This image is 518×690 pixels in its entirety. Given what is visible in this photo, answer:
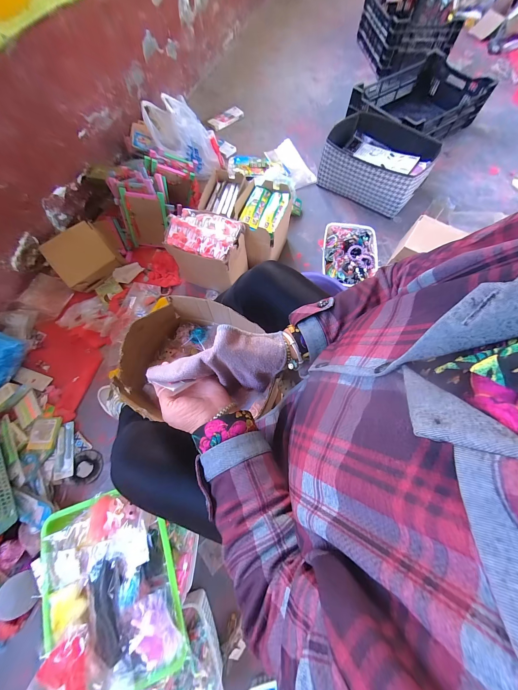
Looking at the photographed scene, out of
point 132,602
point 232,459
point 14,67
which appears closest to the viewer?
point 232,459

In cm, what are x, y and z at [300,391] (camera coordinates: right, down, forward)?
(6.2, 6.9, 36.0)

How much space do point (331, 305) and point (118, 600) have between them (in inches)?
25.96

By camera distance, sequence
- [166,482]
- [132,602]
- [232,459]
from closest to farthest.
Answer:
[232,459]
[166,482]
[132,602]

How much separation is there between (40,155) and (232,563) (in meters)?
1.388

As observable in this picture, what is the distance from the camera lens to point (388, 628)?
0.417ft

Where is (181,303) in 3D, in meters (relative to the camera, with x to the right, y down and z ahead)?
(-0.217, -0.116, 0.678)

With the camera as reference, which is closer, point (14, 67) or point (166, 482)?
point (166, 482)

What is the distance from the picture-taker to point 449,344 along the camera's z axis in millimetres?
154

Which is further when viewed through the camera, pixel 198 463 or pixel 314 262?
pixel 314 262

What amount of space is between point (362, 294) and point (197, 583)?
80.4cm

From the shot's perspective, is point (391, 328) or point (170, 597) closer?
point (391, 328)

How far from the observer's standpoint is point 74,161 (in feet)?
3.391

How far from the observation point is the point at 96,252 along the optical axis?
92.3 centimetres

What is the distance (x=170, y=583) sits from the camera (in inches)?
19.23

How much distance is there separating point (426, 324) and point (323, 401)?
0.114 meters

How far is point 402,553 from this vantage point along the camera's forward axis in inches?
5.28

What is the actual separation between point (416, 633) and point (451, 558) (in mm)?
38

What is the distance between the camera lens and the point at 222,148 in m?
1.324

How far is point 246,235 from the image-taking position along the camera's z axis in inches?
32.25

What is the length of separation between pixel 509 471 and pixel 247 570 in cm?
25.0

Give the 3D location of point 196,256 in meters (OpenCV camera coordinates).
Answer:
(-0.202, -0.285, 0.783)

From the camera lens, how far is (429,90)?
1.385m
